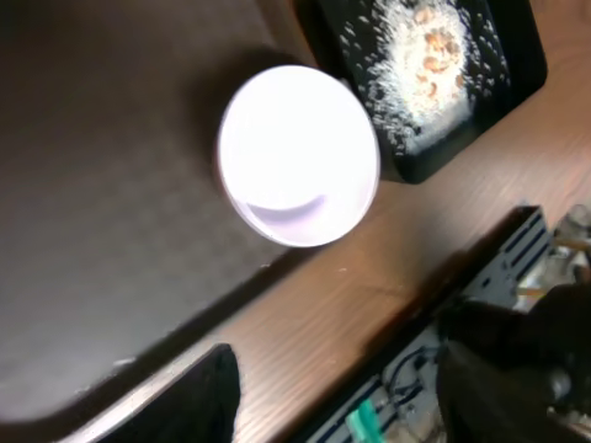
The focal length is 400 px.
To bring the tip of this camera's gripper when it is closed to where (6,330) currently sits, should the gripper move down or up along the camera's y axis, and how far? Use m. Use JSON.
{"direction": "down", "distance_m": 0.025}

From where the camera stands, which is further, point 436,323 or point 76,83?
point 436,323

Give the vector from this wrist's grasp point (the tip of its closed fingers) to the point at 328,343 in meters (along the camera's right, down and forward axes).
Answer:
(0.020, 0.068, 0.237)

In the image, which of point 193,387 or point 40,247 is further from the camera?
point 40,247

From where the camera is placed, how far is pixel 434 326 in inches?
14.20

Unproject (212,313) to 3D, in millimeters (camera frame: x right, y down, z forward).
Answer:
(-57, 64, 284)

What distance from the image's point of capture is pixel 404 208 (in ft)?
1.214

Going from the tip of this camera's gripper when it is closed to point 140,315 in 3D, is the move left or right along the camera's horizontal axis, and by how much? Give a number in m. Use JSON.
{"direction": "left", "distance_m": 0.105}

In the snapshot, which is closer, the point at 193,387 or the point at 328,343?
the point at 193,387

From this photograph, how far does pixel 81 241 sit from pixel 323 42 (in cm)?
22.2

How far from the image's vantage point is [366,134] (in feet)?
0.961

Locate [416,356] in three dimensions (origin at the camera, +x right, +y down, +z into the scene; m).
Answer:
(0.110, 0.121, 0.350)

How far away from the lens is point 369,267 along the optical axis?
35.1 centimetres

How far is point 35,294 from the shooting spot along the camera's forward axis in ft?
0.773

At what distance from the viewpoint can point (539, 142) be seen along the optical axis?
483 millimetres

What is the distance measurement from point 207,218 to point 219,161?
43mm

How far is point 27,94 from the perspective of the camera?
0.232m

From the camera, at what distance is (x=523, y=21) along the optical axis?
41.0 cm

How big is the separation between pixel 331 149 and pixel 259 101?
65mm

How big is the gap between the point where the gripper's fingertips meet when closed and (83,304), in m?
0.202

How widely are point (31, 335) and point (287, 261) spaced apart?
0.163 metres

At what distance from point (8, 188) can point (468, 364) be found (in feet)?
0.810

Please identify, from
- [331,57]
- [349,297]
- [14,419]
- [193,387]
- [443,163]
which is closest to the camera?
[193,387]

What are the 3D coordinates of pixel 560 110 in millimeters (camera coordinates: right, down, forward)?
(359, -151, 506)

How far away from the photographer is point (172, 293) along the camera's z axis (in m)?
0.271

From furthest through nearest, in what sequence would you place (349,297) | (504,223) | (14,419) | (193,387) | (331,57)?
1. (504,223)
2. (349,297)
3. (331,57)
4. (14,419)
5. (193,387)
